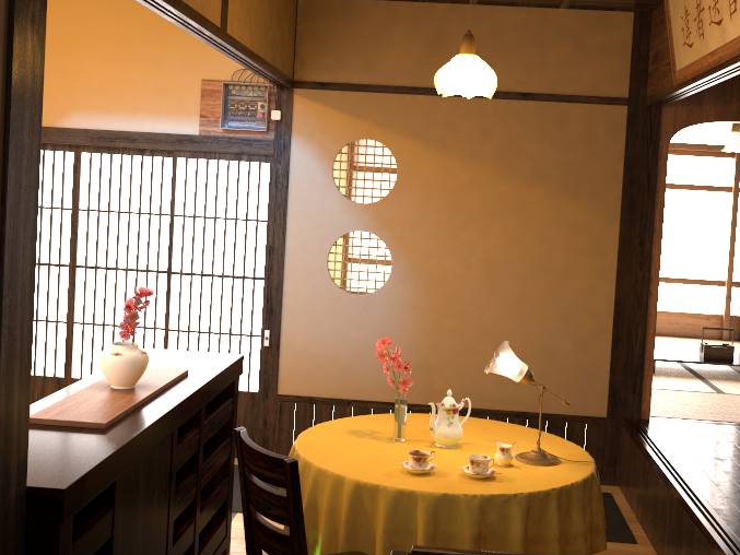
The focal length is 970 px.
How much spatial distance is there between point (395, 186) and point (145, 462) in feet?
10.7

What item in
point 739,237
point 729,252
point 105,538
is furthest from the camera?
point 739,237

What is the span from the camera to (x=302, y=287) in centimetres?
635

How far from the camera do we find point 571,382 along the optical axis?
6249 millimetres

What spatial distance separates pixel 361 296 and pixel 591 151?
5.74 ft

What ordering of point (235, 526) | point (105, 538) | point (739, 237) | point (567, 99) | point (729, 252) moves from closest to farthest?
point (105, 538)
point (235, 526)
point (567, 99)
point (729, 252)
point (739, 237)

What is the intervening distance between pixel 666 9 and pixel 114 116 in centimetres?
352

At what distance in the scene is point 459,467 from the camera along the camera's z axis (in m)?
4.01

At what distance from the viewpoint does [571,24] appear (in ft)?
19.9

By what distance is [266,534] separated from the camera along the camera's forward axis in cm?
322

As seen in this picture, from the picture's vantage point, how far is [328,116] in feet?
20.5

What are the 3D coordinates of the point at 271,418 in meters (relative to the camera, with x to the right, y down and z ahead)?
(-0.64, 0.93, 6.43)

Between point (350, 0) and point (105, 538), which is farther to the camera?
point (350, 0)

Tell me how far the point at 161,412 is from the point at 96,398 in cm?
27

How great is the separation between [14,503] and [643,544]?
3.68 meters

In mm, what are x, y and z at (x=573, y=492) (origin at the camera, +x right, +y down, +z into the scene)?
(805, 849, 3857)

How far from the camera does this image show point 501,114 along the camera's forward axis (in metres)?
6.14

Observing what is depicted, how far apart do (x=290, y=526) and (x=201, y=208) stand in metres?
5.49

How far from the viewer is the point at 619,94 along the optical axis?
239 inches

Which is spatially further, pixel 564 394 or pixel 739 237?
pixel 739 237

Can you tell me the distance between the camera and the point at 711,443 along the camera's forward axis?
18.7ft

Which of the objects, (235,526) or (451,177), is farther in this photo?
(451,177)

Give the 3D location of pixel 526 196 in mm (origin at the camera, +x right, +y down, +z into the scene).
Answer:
(1002, -522, 6170)
